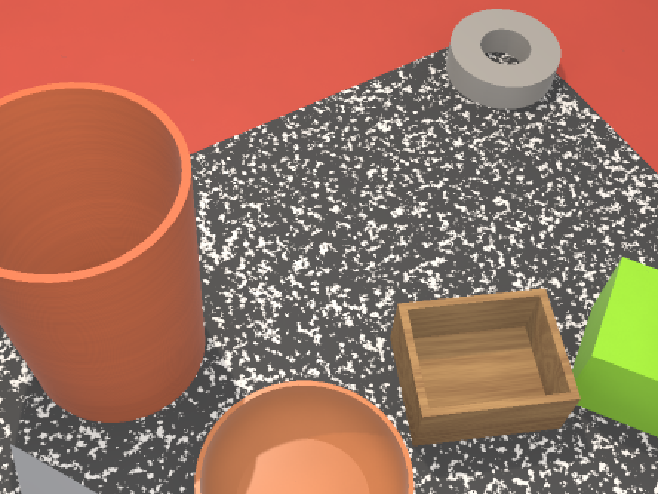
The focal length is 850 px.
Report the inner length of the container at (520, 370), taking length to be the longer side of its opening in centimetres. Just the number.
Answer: 6.8
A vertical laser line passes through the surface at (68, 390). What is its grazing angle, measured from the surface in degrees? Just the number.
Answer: 2
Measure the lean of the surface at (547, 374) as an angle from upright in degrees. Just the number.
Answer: 1
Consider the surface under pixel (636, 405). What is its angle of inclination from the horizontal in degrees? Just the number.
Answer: 90
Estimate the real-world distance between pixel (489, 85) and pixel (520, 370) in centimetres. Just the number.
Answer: 18.9
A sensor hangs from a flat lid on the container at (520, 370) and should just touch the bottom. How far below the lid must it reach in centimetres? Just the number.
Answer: 3.1
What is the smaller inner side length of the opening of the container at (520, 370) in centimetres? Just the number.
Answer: 5.4
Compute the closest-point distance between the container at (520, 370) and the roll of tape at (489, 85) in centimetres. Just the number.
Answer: 15.5
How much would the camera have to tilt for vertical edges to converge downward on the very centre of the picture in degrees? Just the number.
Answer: 35
